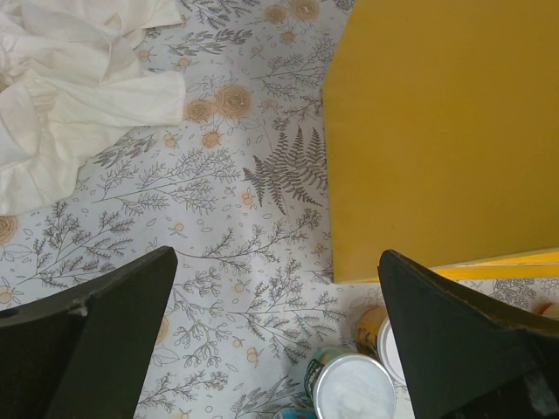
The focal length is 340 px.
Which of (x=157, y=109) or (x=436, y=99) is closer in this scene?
(x=436, y=99)

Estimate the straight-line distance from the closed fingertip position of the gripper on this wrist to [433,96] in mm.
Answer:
119

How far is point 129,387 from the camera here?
10.9 cm

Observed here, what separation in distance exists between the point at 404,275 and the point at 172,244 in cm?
28.0

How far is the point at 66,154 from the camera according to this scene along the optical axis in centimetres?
34.2

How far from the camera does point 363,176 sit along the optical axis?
27.8cm

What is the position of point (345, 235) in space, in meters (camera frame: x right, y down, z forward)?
(0.061, 0.020, 0.325)

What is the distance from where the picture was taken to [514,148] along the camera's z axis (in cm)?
12.5

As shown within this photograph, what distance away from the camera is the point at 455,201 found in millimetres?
159

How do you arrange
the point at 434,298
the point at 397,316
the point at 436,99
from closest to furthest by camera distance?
the point at 434,298, the point at 397,316, the point at 436,99

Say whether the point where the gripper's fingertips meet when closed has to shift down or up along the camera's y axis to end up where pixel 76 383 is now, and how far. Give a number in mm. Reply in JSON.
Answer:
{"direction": "down", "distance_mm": 23}

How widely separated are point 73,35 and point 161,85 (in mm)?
89

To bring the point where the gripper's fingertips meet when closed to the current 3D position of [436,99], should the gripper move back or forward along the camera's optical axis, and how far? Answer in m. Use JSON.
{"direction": "forward", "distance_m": 0.025}

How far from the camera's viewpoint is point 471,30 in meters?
0.148

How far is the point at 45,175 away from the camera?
12.70 inches

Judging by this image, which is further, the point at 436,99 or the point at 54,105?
the point at 54,105

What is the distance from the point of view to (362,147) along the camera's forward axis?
0.926ft

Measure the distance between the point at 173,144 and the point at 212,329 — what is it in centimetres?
20.4

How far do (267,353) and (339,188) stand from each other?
18.1 centimetres

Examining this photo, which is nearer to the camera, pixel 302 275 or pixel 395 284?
pixel 395 284

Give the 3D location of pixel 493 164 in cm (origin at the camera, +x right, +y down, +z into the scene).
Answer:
(8.5, -2.0, 13.5)

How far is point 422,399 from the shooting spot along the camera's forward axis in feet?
0.343

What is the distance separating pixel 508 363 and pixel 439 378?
33mm

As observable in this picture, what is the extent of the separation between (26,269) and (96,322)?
313mm

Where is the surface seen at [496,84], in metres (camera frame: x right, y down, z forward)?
(0.085, -0.052, 0.133)

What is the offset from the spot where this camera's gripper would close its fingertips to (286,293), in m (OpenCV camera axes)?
(0.009, 0.064, 0.206)

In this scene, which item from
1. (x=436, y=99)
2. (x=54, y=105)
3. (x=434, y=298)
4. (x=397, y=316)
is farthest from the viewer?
(x=54, y=105)
